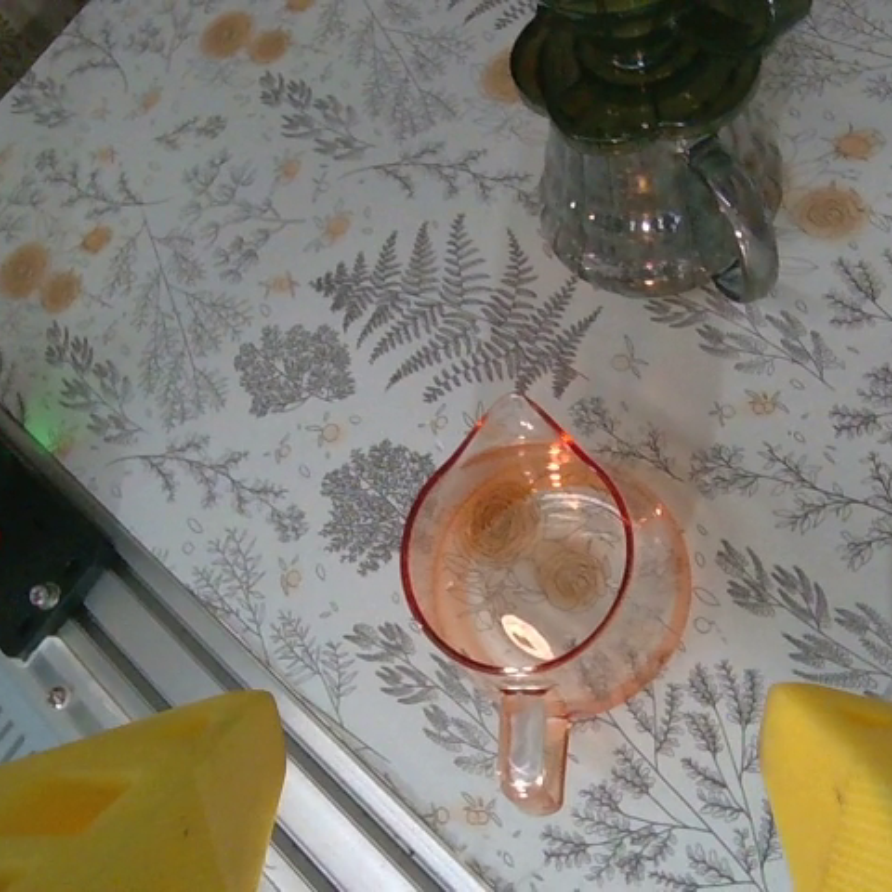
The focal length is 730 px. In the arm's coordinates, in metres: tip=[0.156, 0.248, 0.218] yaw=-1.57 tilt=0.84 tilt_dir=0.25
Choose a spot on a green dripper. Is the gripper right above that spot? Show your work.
Green dripper: pixel (647, 45)
Spot straight below the gripper: (659, 724)
Error right in the picture ≈ 0.025 m
Error up in the picture ≈ 0.208 m
Picture right, in the arm's axes = (cos(yaw), sin(yaw)) = (cos(-1.57), sin(-1.57)) = (0.001, -1.000)
Picture up, in the arm's axes = (-sin(yaw), cos(yaw)) = (1.000, 0.001)
Move = error right · picture right + error up · picture up = 0.025 · (0.001, -1.000) + 0.208 · (1.000, 0.001) = (0.208, -0.025) m
Goal = tip + move = (0.156, 0.248) + (0.208, -0.025) = (0.364, 0.223) m
Distance to move = √(0.208² + (-0.025)²) = 0.209 m
Lined up (within 0.02 m)? 0.209 ≥ 0.02, so no
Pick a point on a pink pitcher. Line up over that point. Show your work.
Pink pitcher: pixel (536, 565)
Spot straight below the gripper: (659, 724)
Error right in the picture ≈ -0.046 m
Error up in the picture ≈ 0.064 m
Picture right, in the arm's axes = (cos(yaw), sin(yaw)) = (cos(-1.57), sin(-1.57)) = (0.001, -1.000)
Picture up, in the arm's axes = (-sin(yaw), cos(yaw)) = (1.000, 0.001)
Move = error right · picture right + error up · picture up = -0.046 · (0.001, -1.000) + 0.064 · (1.000, 0.001) = (0.064, 0.046) m
Goal = tip + move = (0.156, 0.248) + (0.064, 0.046) = (0.220, 0.294) m
Distance to move = √(0.064² + 0.046²) = 0.079 m
Lined up already (within 0.02 m)? 0.079 ≥ 0.02, so no
